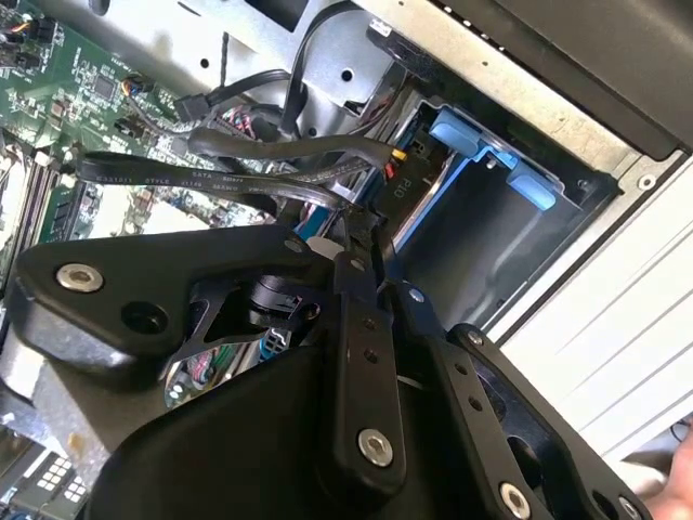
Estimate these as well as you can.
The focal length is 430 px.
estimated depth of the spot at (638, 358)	0.351 meters
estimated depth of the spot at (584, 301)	0.334 meters
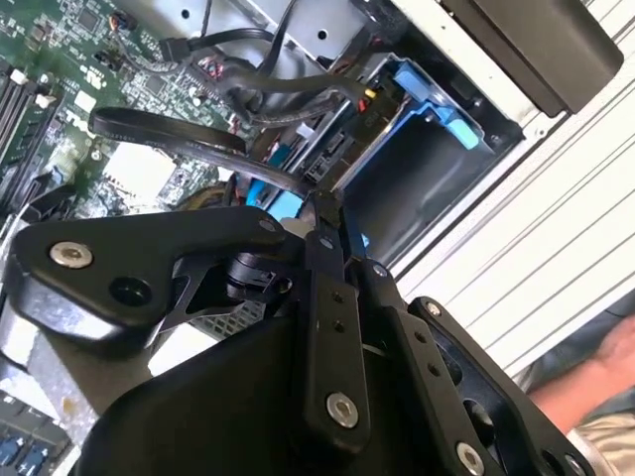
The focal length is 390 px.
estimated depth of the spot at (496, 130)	0.179 meters
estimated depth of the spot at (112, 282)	0.069 meters
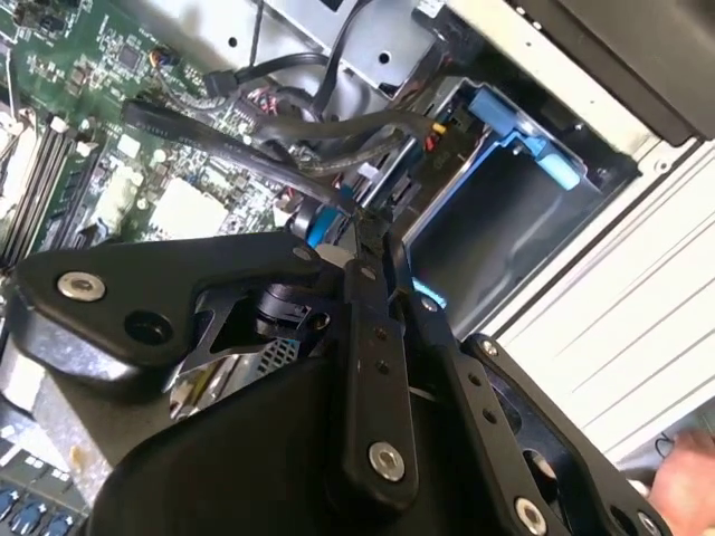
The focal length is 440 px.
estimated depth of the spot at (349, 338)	0.087 meters
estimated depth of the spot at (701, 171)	0.304 meters
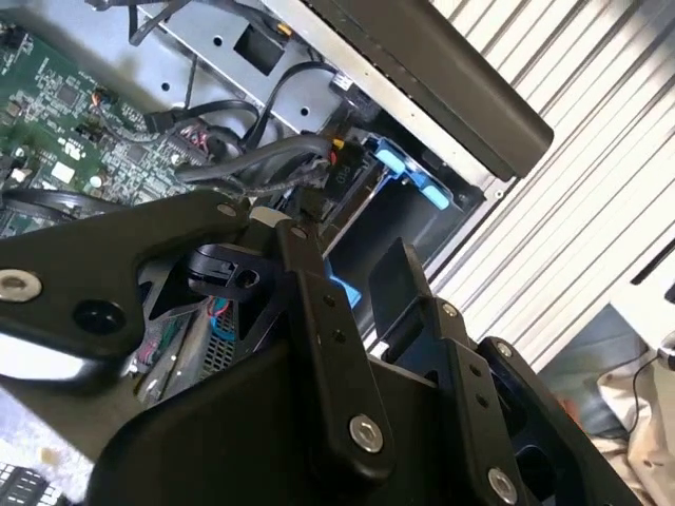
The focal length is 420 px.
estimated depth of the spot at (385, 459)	0.062 meters
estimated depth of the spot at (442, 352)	0.099 meters
